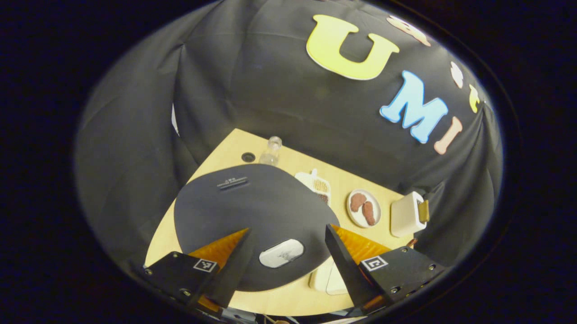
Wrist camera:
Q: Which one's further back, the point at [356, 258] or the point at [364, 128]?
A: point at [364, 128]
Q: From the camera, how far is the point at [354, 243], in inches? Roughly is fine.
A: 4
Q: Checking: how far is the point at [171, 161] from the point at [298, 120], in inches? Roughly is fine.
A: 30
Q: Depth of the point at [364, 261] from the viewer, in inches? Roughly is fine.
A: 3
